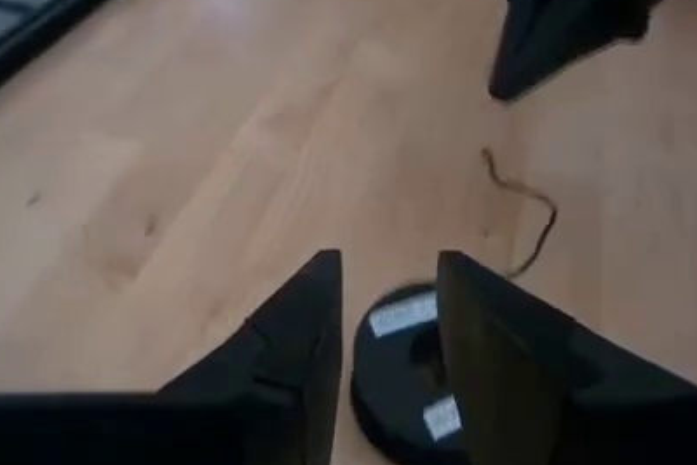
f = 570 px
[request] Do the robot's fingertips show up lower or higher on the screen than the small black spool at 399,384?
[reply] higher
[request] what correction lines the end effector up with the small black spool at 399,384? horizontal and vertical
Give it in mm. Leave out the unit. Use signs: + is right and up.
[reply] [+10, -87]
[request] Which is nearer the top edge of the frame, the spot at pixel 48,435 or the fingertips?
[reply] the fingertips
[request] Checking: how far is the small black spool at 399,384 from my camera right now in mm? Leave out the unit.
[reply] 209
